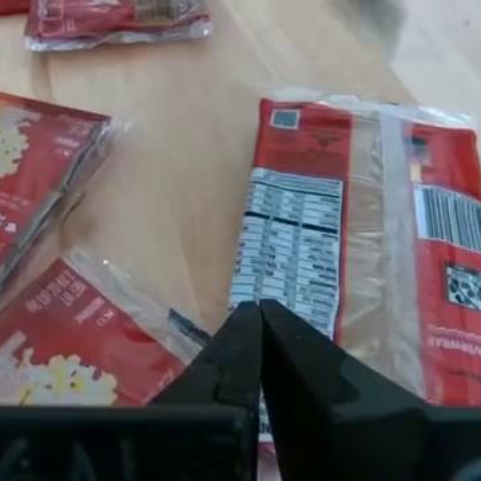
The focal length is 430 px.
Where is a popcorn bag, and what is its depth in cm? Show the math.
Location: (70, 24)
Edges: (27, 25), (210, 25)
Span in pixels = 210 - 27 = 183 px
Actual span ≈ 10.4 cm
Depth = focal length · actual span / span in pixels = 430 · 10.4 / 183 = 24.4 cm
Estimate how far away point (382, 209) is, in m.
0.17
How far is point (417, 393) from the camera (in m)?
0.14
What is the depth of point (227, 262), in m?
0.18
